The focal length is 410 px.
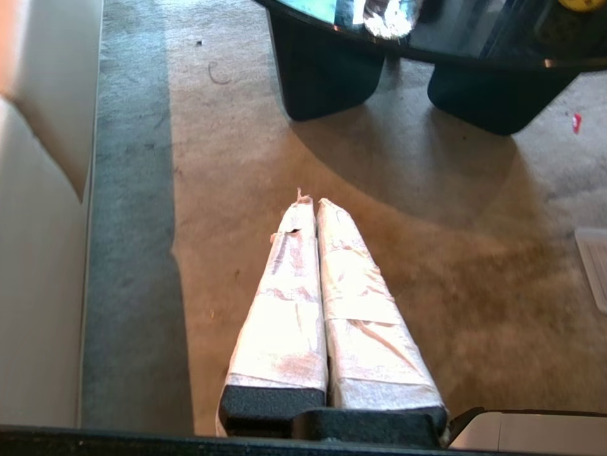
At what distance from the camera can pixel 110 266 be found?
2.627 feet

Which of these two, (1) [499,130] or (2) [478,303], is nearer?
(2) [478,303]

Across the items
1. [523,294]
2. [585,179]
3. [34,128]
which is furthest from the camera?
[585,179]

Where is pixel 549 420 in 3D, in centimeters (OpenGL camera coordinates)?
(27.0, -21.2, -46.8)

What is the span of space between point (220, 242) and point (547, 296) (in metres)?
0.656

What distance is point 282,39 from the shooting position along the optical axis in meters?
0.814

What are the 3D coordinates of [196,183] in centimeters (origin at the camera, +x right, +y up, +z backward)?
(-24.5, 10.0, -91.8)

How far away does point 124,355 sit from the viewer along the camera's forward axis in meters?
0.718

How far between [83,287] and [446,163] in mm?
807

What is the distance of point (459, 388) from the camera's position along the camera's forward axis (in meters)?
0.732

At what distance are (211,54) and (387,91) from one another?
1.635ft

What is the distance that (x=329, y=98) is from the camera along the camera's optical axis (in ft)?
3.251

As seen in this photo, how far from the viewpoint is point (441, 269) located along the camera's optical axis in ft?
2.775

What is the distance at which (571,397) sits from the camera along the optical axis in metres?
0.737

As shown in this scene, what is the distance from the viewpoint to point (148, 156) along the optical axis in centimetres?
94.8

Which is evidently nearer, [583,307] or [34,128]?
[34,128]

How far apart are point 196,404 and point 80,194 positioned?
403 mm

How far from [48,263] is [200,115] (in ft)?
2.068

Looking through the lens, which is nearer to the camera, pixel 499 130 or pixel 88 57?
pixel 88 57

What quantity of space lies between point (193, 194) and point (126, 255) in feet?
0.643

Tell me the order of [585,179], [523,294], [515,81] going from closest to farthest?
[523,294] → [515,81] → [585,179]

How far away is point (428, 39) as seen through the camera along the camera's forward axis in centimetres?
51.7

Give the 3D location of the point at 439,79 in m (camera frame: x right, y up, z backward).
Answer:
(0.327, 0.360, -1.031)
